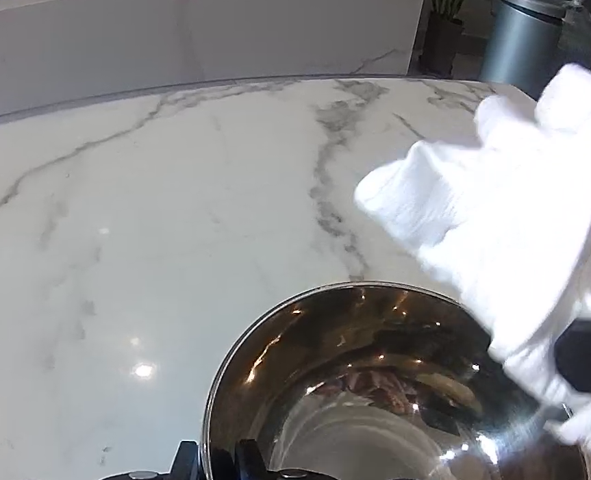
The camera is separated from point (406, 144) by 432 mm.
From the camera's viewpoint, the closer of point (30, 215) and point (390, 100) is point (30, 215).
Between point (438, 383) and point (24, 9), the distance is 1297 mm.
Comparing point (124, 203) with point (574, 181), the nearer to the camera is point (574, 181).
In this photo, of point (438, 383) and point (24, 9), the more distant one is point (24, 9).
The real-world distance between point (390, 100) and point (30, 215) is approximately 356 mm.
